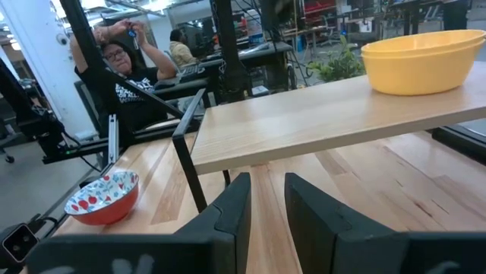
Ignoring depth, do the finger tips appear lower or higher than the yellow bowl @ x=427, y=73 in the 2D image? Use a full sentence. The finger tips are lower in the 2D image.
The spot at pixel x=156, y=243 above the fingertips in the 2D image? No.
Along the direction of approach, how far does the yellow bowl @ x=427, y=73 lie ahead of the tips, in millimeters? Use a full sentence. For the fingertips to be even with the yellow bowl @ x=427, y=73, the arm must advance 169 millimeters.
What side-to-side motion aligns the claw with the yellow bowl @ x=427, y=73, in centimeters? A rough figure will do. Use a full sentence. Compared with the fingertips, the yellow bowl @ x=427, y=73 sits off to the side by 18 centimeters to the right.
